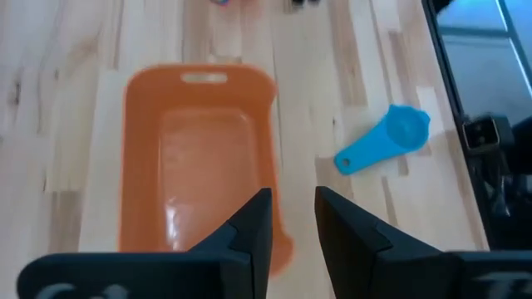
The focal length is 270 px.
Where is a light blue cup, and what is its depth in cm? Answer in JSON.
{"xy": [397, 136], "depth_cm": 35.4}
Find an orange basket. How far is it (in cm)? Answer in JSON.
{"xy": [198, 158], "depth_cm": 31.4}
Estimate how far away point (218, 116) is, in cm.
33.6
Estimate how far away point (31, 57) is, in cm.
31.6
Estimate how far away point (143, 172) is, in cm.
25.9
